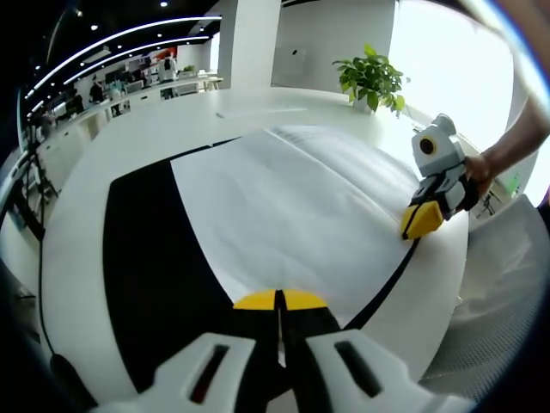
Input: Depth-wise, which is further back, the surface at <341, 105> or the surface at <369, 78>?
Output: The surface at <341, 105>.
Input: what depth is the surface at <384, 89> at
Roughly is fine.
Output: Approx. 55cm.
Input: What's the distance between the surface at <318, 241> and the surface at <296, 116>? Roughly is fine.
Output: Approx. 41cm.
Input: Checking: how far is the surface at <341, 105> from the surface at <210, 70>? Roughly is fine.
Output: Approx. 612cm.
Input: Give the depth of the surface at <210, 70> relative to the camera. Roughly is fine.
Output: Approx. 452cm.
